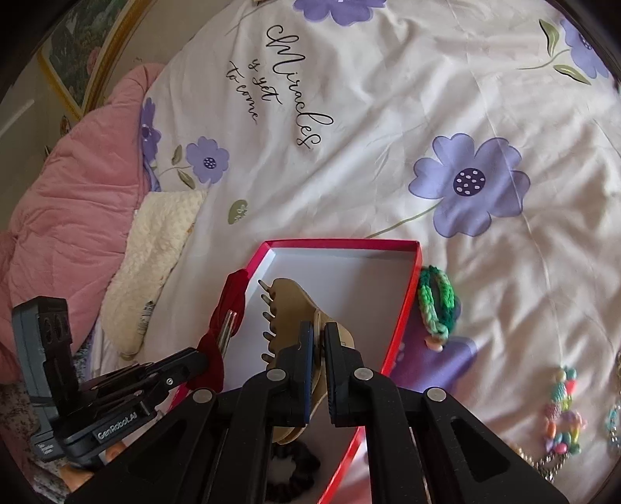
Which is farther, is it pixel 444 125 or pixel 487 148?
pixel 444 125

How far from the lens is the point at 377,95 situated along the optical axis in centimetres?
29.5

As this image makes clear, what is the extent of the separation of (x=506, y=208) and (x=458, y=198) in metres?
0.061

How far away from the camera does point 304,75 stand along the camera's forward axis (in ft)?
1.001

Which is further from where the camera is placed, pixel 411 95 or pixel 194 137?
pixel 194 137

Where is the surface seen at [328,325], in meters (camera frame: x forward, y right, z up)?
(0.115, 0.006, -0.030)

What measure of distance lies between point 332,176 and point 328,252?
0.420 feet

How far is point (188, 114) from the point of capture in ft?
1.355

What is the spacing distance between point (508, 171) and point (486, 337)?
20.0cm

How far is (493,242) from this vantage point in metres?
0.192

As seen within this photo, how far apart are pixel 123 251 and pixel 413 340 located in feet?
2.405

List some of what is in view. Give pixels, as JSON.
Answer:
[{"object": "dark scrunchie", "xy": [294, 479]}]

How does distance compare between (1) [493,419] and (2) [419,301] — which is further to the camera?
(2) [419,301]

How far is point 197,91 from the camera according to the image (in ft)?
1.195

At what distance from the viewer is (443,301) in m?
0.182

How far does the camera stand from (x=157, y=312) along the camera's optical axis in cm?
41.2

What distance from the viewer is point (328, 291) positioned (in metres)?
0.251

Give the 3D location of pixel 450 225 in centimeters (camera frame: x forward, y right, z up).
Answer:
(23.6, 15.2, 4.5)
